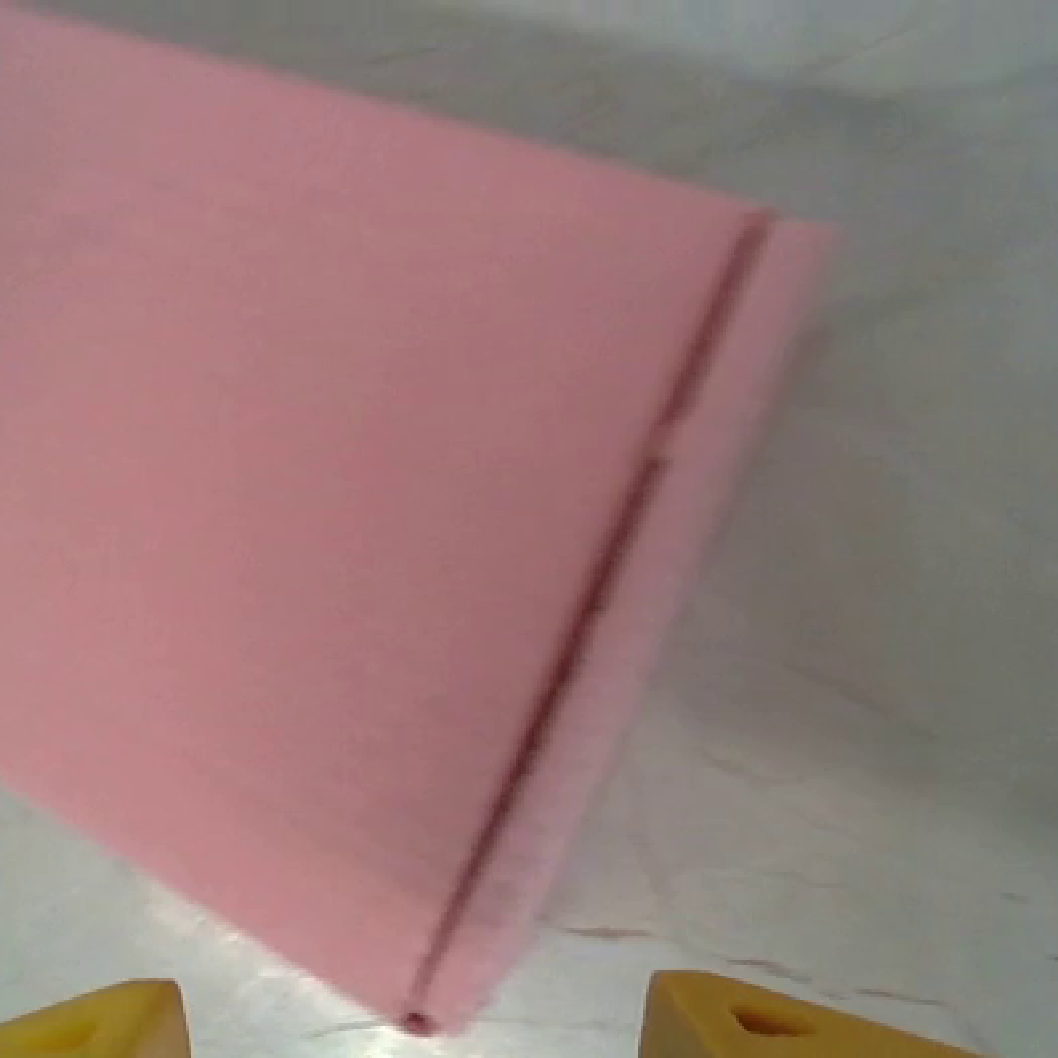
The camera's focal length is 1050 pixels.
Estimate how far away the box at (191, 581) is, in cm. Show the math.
Actual size ≈ 10.1 cm
Endpoints: (117, 849), (330, 89)
Apparent size = √((330 - 117)² + (849 - 89)²) = 789 px
Depth = focal length · actual size / apparent size = 1050 · 10.1 / 789 = 13.4 cm
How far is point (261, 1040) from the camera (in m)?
0.182
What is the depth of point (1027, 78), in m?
0.134
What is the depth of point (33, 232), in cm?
14.3
